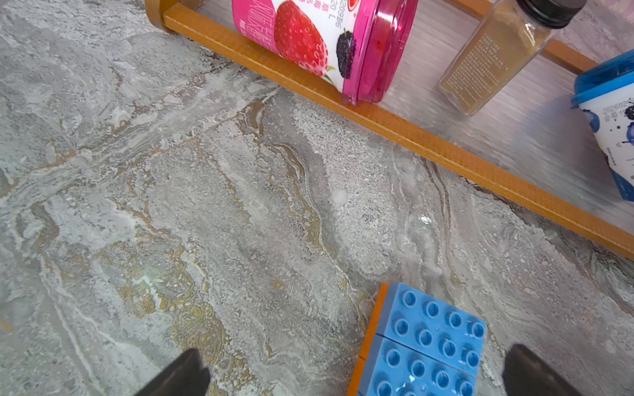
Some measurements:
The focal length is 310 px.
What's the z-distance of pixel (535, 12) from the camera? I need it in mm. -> Roughly 167 millimeters.
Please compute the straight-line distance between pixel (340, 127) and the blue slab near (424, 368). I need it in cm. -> Roughly 17.4 centimeters.
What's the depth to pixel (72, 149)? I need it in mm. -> Roughly 228 millimeters.
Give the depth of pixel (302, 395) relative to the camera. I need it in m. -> Roughly 0.204 meters.
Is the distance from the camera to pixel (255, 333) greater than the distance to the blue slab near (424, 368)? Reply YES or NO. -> YES.
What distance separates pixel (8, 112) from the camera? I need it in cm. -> Roughly 23.0 centimeters.
